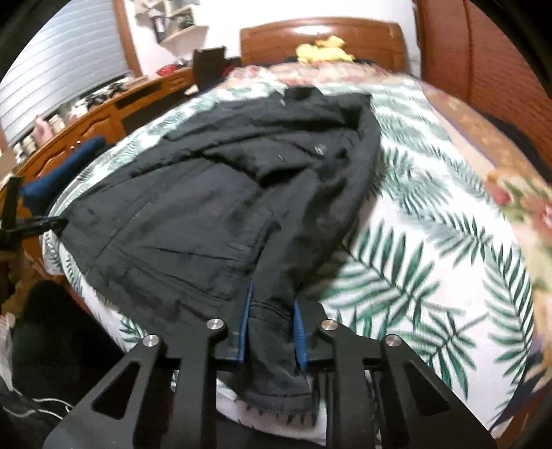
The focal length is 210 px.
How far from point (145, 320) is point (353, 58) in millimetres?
1794

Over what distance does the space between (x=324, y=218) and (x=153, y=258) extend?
0.502 feet

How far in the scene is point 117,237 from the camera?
202 mm

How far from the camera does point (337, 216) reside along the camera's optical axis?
0.145 m

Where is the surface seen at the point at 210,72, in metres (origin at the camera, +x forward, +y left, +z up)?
(1.233, 0.451, 1.182)

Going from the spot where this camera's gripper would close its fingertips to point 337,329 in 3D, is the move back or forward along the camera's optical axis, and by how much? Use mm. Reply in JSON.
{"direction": "back", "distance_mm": 55}

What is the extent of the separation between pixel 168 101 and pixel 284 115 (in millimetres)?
1710

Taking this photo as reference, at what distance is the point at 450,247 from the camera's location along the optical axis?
0.433 feet

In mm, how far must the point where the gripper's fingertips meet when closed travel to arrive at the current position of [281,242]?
29

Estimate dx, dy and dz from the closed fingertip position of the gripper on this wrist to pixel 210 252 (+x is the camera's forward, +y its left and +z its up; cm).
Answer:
(3.9, 5.0, 1.8)

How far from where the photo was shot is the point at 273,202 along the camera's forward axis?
197 millimetres

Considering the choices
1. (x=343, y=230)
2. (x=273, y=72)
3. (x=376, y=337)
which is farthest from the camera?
(x=273, y=72)

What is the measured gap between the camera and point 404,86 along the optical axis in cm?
55.7

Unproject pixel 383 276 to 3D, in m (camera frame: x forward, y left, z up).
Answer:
(0.130, -0.078, -0.032)

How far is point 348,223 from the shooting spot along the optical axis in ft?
0.482

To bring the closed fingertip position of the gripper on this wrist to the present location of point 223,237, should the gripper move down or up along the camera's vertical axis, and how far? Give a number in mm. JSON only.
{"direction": "up", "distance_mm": 30}

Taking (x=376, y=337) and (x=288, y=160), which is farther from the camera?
(x=288, y=160)

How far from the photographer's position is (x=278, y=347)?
0.089 meters

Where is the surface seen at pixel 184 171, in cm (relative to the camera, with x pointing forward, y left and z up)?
(28.9, 12.8, 8.6)

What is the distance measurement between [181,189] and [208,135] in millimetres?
153

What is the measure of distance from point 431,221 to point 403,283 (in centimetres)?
8.4

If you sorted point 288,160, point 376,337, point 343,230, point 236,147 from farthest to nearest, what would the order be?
point 236,147 > point 288,160 > point 343,230 > point 376,337

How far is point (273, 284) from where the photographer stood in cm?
11.1

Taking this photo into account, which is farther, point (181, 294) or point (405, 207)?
point (405, 207)

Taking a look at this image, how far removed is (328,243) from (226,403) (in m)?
0.129

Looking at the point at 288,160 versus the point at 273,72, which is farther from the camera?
the point at 273,72

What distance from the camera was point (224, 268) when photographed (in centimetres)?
15.5
